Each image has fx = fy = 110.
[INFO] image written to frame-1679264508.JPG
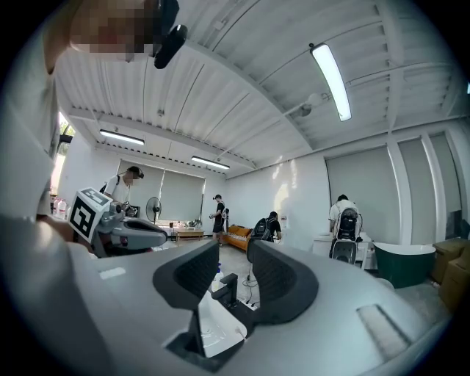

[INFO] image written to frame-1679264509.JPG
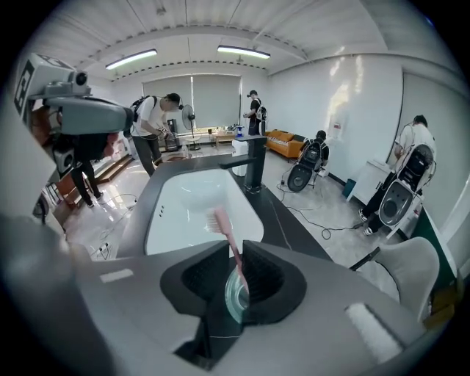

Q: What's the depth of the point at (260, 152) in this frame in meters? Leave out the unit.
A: 0.32
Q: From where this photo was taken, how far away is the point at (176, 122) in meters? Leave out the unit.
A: 3.21
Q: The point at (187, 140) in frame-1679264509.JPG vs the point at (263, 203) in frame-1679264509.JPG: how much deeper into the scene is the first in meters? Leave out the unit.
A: 2.53
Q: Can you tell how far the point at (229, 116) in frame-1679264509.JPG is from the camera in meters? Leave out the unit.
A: 3.60
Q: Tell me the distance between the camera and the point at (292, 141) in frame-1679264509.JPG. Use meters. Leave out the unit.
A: 2.48
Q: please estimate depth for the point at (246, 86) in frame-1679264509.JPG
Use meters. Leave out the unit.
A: 3.06
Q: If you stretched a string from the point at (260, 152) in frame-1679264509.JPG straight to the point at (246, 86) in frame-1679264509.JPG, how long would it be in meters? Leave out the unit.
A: 4.31
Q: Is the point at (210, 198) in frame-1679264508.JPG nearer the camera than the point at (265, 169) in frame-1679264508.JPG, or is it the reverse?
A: point at (265, 169) in frame-1679264508.JPG
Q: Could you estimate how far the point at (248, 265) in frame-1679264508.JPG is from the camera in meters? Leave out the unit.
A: 2.20
